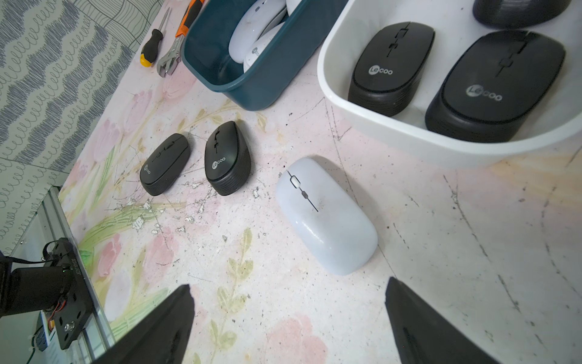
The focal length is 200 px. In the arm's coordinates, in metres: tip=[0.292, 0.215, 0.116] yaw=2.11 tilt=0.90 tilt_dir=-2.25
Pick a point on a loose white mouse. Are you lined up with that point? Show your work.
Loose white mouse: at (328, 217)
Where the gripper would land if lowered straight down: (334, 278)
Gap right in the picture ≈ 0.004 m
Gap up in the picture ≈ 0.045 m
Picture right, in the arm's axes = (cos(yaw), sin(yaw)) = (cos(2.11), sin(2.11)) = (-0.513, 0.858)
Picture up, in the arm's axes = (-sin(yaw), cos(yaw)) = (-0.858, -0.513)
Move = gap right * picture right + gap up * picture up = 0.004 * (-0.513, 0.858) + 0.045 * (-0.858, -0.513) = (-0.041, -0.020) m
Target = tip + move = (0.292, 0.215) + (-0.041, -0.020) = (0.251, 0.195) m
Length of the move = sqrt((-0.041)^2 + (-0.020)^2) = 0.046 m
Lined up (within 0.02 m)? 0.046 >= 0.02, so no
